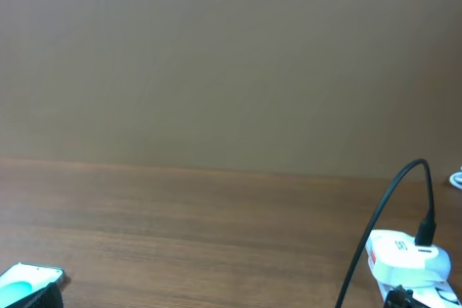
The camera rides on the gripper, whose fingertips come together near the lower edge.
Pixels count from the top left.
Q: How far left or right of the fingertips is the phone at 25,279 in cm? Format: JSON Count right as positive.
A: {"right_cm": -21.8}
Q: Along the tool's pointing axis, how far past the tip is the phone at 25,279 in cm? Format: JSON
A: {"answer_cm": 21.0}
